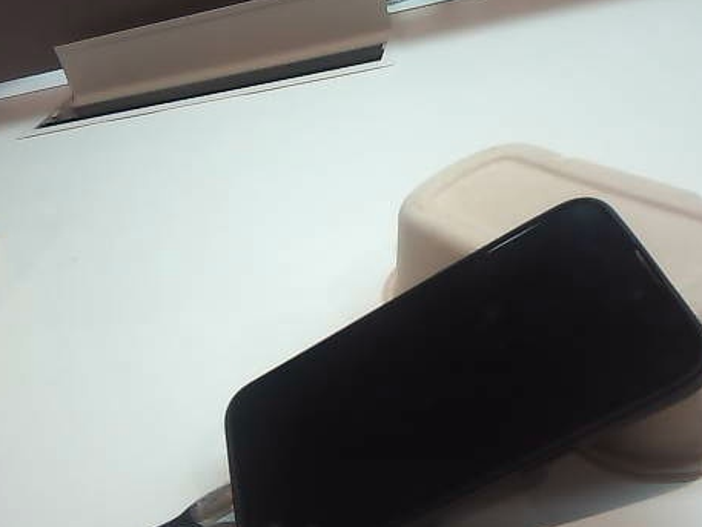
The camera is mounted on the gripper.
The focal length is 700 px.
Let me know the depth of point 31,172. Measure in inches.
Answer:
Close to 25.2 in.
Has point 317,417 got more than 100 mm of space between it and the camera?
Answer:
yes
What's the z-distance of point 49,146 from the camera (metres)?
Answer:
About 0.689 m.
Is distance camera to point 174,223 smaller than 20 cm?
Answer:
no
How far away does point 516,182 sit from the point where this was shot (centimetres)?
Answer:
It's roughly 31.3 cm from the lens.
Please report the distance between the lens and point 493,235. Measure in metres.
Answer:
I'd say 0.282 m.
